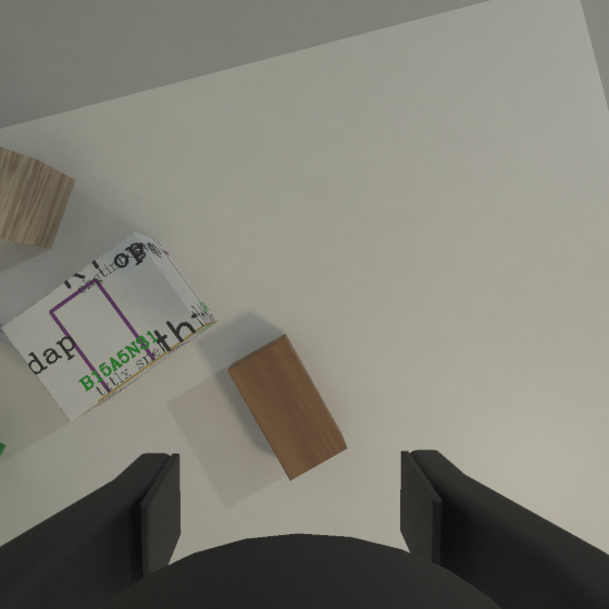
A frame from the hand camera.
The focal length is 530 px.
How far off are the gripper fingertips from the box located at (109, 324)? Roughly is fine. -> 134 mm
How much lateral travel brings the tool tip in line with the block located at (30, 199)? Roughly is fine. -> Left 121 mm
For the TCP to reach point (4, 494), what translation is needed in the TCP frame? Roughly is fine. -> Left 154 mm, down 59 mm and forward 145 mm
